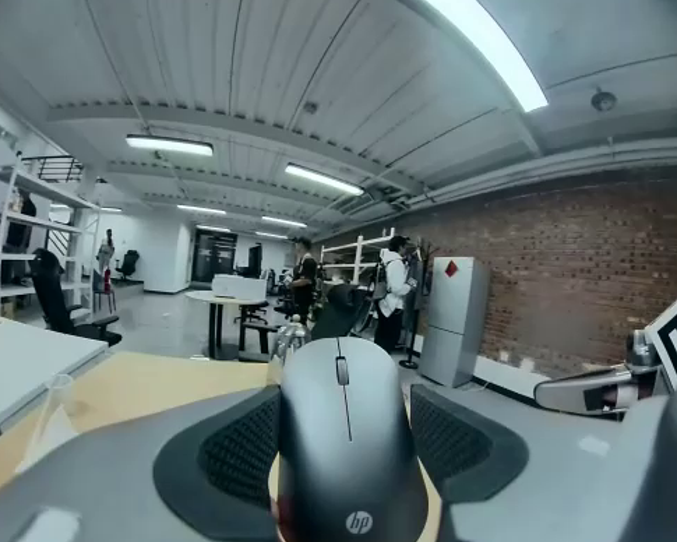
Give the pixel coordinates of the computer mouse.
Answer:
[346, 446]

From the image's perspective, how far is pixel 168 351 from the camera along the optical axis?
2.067 meters

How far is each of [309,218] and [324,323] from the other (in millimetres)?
4350

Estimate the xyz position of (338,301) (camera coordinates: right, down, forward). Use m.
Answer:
(0.000, 0.178, 1.236)

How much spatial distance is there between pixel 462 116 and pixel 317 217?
387.4cm

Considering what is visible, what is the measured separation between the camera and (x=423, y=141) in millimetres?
2244

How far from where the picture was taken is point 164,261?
14.584 feet

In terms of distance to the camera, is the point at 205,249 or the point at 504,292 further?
the point at 205,249

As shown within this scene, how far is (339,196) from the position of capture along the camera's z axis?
4.312 meters

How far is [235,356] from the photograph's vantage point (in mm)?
2287

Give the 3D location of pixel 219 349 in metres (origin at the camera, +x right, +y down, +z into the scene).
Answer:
(-1.524, 0.989, 2.380)

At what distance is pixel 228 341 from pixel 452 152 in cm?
395.5

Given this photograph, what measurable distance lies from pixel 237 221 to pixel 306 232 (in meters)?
1.739

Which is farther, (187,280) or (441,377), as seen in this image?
(187,280)

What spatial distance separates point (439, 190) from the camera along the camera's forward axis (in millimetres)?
2718

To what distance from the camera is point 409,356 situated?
2733mm

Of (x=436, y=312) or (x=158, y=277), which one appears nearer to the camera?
(x=436, y=312)

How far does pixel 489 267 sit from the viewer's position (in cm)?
233.9
